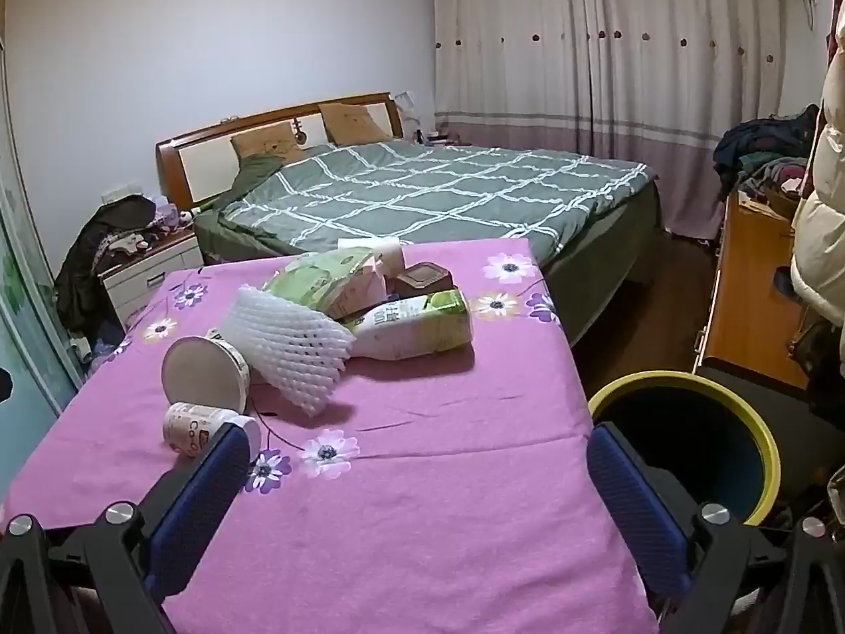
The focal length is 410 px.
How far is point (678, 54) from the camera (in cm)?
192.2
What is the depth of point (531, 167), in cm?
196.1
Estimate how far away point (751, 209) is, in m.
1.29
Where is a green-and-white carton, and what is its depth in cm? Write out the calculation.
Location: (421, 327)
Endpoints: (403, 299), (416, 357)
Size in the image = sqrt((416 - 403)^2 + (357 - 299)^2) = 59 px
Physical size ≈ 5.9 cm
Depth = focal length * physical size / size in the image = 410 * 5.9 / 59 = 41.0 cm
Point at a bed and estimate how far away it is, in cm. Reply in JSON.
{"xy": [434, 191], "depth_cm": 170.7}
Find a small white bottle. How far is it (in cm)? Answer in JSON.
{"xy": [198, 425], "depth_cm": 29.1}
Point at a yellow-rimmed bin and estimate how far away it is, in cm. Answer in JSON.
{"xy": [697, 444], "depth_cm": 39.2}
